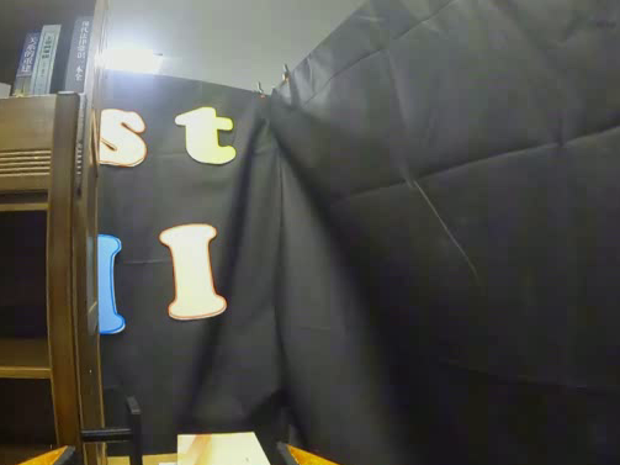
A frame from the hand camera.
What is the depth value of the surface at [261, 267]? 1.243m
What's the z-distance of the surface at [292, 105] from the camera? 1.273m
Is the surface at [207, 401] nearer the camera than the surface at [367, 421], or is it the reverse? the surface at [367, 421]
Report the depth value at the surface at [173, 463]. 0.734m
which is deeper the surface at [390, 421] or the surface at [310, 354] the surface at [310, 354]
